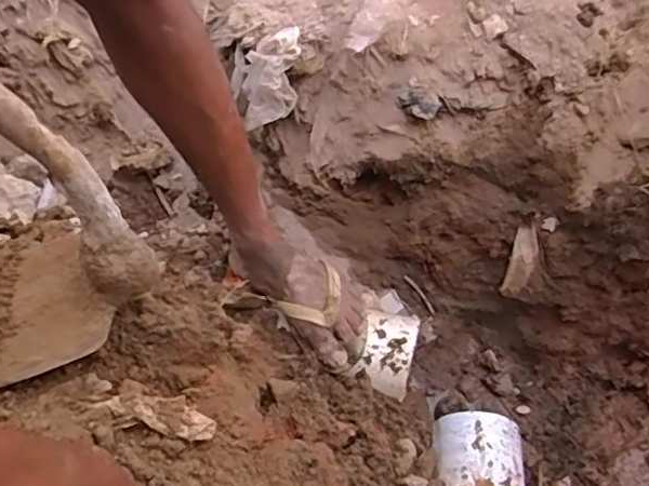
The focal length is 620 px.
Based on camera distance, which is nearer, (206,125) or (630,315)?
(206,125)

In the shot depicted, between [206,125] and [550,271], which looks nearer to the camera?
[206,125]

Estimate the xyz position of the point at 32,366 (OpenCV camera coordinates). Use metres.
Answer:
(-0.277, 0.118, 0.600)

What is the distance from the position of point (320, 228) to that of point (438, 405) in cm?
29.4

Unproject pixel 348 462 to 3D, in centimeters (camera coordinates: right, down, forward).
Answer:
(2.8, 25.2, 71.2)

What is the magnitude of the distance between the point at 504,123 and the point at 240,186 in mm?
342

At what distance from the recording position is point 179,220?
0.876 meters

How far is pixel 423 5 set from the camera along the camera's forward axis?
0.758 metres

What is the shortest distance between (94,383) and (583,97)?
2.078ft

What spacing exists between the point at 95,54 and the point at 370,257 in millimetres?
472

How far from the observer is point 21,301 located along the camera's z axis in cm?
64.7

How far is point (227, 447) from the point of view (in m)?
0.608

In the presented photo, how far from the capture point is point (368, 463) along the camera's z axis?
2.350 ft

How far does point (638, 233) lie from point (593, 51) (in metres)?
0.230

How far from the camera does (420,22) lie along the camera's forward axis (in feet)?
2.452

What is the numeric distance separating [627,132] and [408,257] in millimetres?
320

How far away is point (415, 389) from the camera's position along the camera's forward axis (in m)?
0.883

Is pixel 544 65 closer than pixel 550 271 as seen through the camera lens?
Yes

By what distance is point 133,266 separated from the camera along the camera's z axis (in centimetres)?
60.1

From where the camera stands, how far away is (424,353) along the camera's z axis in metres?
0.902

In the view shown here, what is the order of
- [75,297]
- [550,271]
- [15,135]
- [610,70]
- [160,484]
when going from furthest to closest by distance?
1. [550,271]
2. [610,70]
3. [75,297]
4. [160,484]
5. [15,135]

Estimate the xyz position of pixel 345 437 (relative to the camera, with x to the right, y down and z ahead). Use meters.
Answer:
(0.025, 0.228, 0.726)

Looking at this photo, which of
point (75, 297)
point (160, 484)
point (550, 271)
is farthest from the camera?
point (550, 271)
